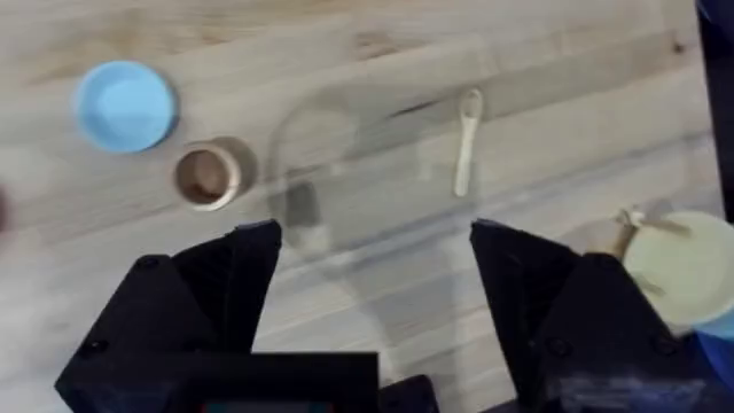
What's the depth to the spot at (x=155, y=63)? 37.9 cm
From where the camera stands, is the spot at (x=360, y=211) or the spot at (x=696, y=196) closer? the spot at (x=360, y=211)
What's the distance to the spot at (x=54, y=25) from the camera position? 36.3 cm
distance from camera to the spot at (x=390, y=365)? 44.8 cm
